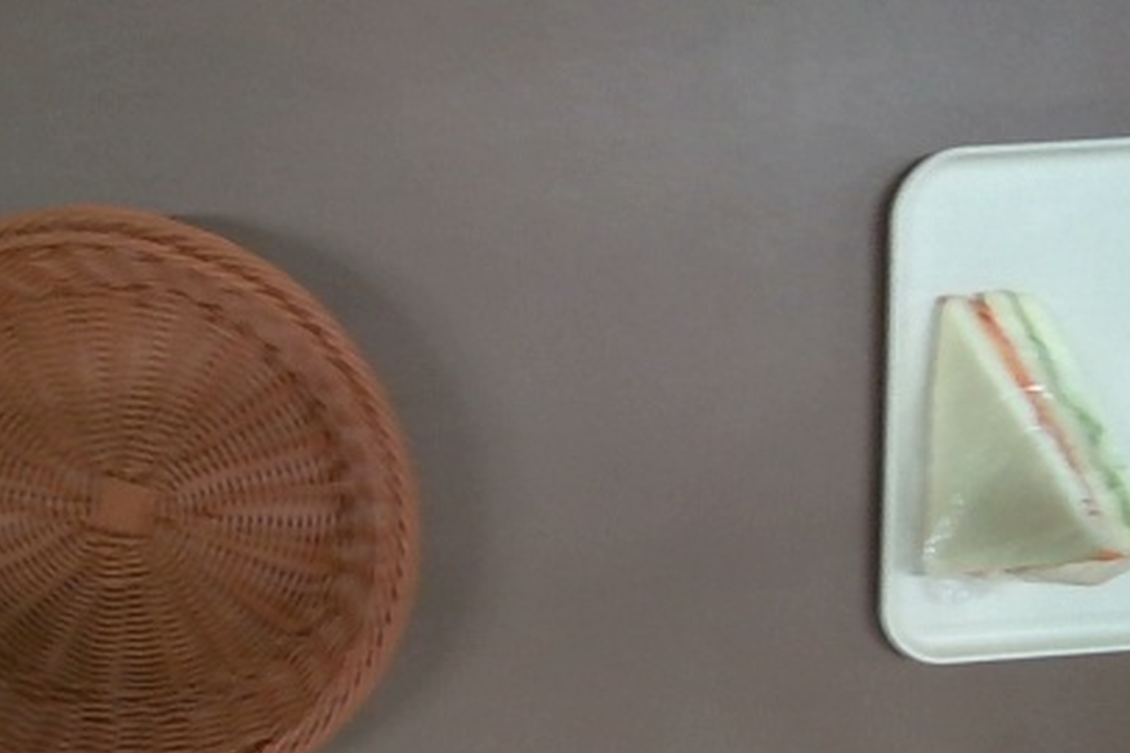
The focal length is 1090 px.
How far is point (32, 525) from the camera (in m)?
0.552
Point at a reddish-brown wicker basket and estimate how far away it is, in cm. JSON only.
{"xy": [104, 506], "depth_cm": 55.0}
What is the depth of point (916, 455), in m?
0.555
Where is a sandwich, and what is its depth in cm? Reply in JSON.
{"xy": [1028, 475], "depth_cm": 55.4}
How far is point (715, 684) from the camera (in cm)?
58.6
